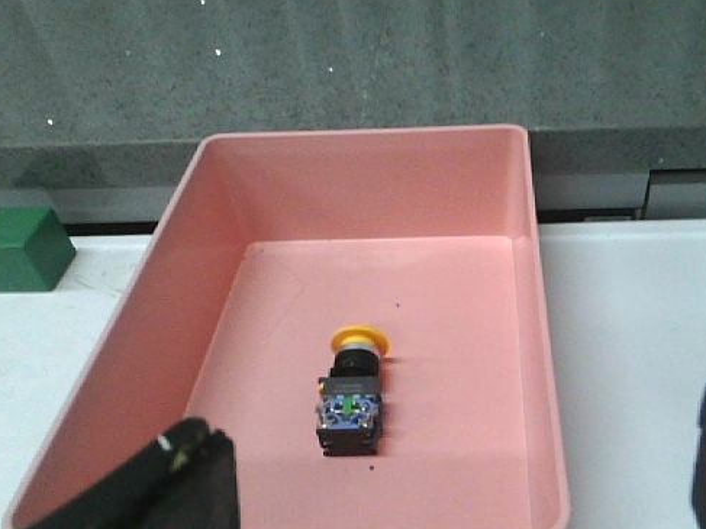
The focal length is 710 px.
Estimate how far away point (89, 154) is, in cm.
55.2
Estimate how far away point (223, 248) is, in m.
0.539
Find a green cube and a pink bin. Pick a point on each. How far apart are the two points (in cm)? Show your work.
Green cube: pixel (29, 248), depth ≈ 53.8 cm
Pink bin: pixel (296, 235), depth ≈ 58.2 cm
Gap across the image ≈ 19.0 cm
Depth gap = 58.2 - 53.8 = 4.4 cm
Distance = √(gap across the image² + depth gap²) = √(19.0² + 4.4²) = 19.5 cm
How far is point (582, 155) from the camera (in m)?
0.549
